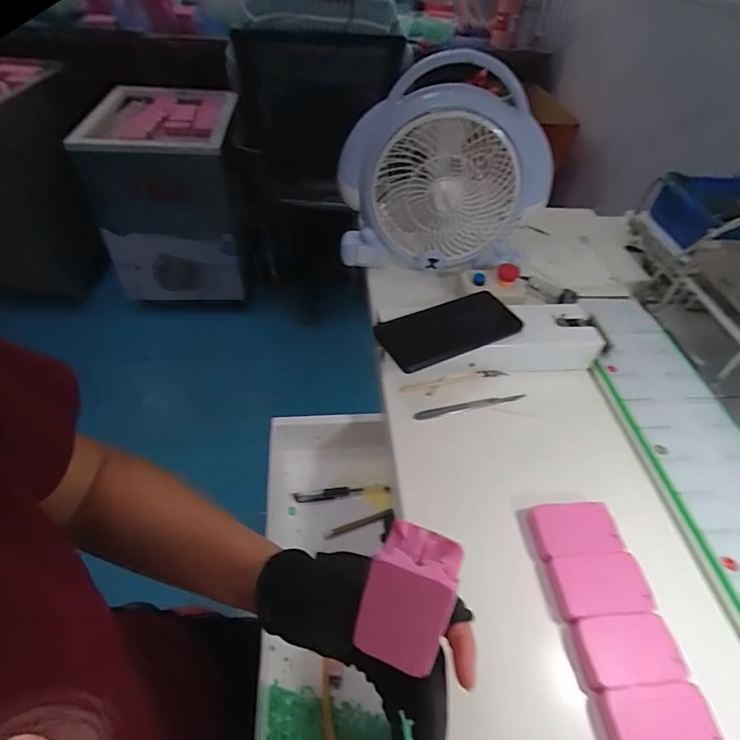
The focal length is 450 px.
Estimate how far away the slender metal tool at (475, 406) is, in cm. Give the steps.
Edges: (412, 417), (525, 395)
Real span parallel to the image plane ≈ 12.6 cm
Apparent span = sqrt((525 - 412)^2 + (417 - 395)^2) = 115 px
Depth = focal length * real span / apparent span = 450 * 12.6 / 115 = 49.3 cm
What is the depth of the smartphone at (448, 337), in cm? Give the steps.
Edges: (385, 351), (512, 312)
Real span parallel to the image plane ≈ 15.0 cm
Apparent span = sqrt((512 - 385)^2 + (351 - 312)^2) = 133 px
Depth = focal length * real span / apparent span = 450 * 15.0 / 133 = 50.8 cm
